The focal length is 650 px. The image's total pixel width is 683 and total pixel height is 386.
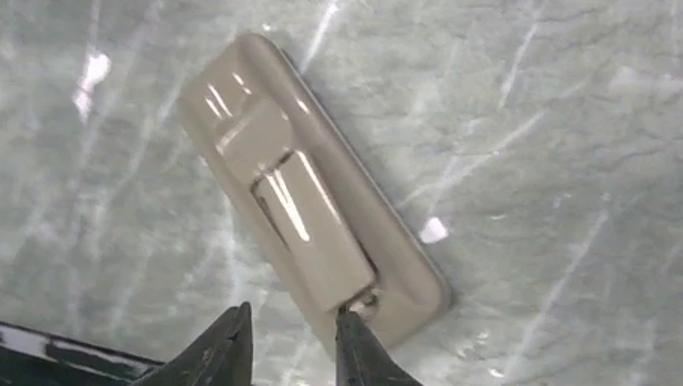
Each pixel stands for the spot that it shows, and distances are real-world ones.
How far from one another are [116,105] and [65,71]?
36 millimetres

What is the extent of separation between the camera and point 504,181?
23.2 centimetres

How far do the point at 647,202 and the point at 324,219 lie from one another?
0.11m

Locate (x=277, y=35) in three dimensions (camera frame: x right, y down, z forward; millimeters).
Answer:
(-26, -64, 269)

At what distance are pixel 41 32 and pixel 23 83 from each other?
2.7cm

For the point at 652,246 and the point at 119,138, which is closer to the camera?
the point at 652,246

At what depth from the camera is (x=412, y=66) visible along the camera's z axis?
0.25 meters

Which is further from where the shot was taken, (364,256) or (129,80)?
(129,80)

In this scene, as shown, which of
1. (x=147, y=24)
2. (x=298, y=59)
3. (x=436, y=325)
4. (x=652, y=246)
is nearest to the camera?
(x=652, y=246)

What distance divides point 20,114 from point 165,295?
124 mm

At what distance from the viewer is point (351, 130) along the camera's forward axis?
0.25 metres

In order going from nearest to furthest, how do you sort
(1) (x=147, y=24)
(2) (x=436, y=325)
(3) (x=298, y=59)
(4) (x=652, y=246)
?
(4) (x=652, y=246) < (2) (x=436, y=325) < (3) (x=298, y=59) < (1) (x=147, y=24)

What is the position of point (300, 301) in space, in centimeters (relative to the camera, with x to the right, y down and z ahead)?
(-1.5, 4.0, 23.7)

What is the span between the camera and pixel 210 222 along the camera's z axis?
0.28m

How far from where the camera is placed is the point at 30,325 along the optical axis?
30.8cm

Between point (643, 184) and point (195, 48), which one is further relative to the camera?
point (195, 48)

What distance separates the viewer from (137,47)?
0.968 feet

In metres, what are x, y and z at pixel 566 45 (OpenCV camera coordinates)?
(0.076, -0.050, 0.228)

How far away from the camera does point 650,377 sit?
8.26 inches

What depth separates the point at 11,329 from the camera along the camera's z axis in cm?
31.2

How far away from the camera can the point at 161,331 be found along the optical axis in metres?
0.28

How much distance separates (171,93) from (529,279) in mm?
169

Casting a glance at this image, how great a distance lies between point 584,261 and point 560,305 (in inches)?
0.67
